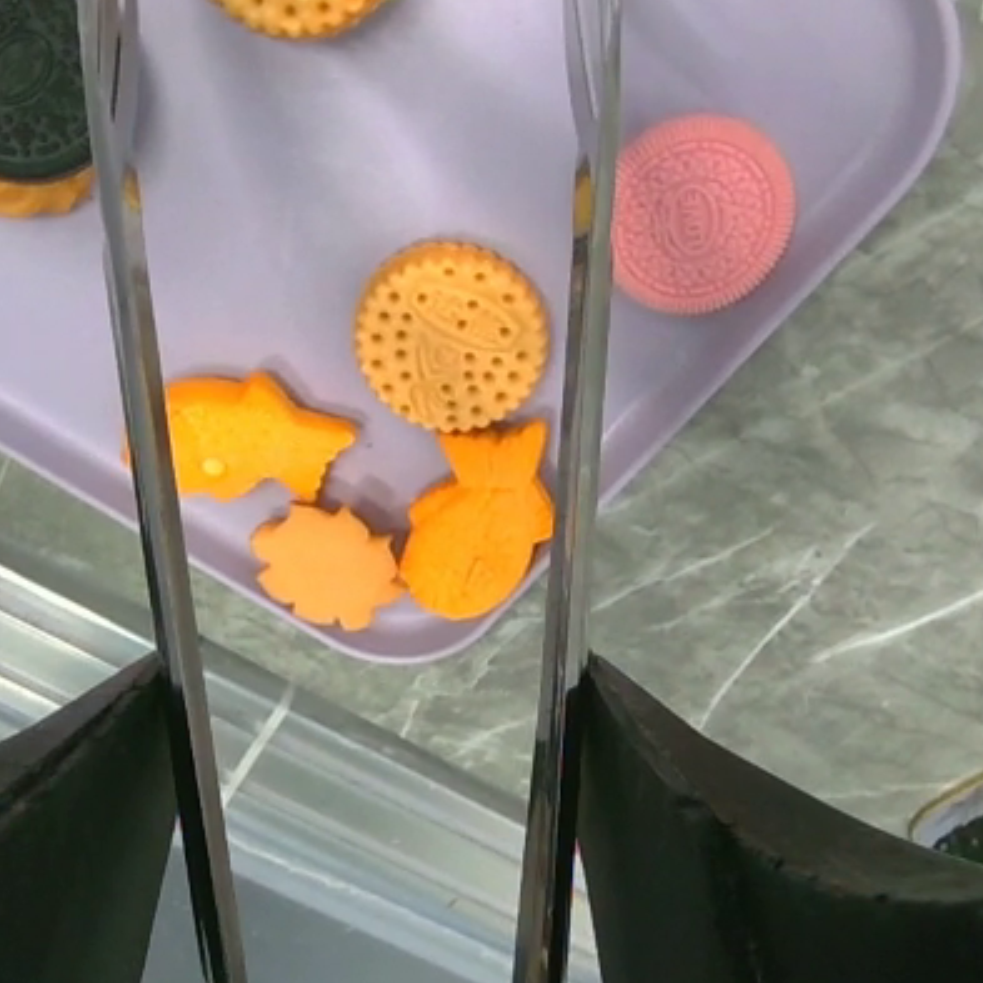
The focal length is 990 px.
Which side of the image would the pink cookie near 704,196 move toward on its way to the tray near 298,163, the left or the right?
left
To head to the orange cookie near 453,331, should the tray near 298,163 move down or up in the image?
down
Moving the tray near 298,163 toward the orange cookie near 453,331: is that a move to the left or to the right in this view?
right
At a 0.09 m opening, is the orange cookie near 453,331 too wide for the gripper fingers? Return a boolean.
false
